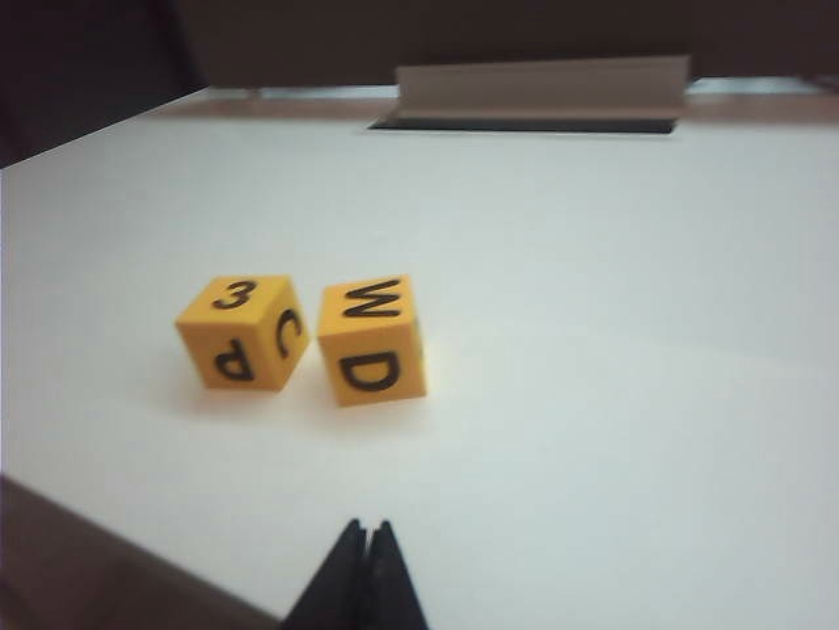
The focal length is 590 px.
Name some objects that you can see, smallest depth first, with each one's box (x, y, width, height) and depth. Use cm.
1. yellow letter cube: [319, 276, 107, 130], 29.8 cm
2. yellow letter cube: [176, 276, 133, 114], 31.1 cm

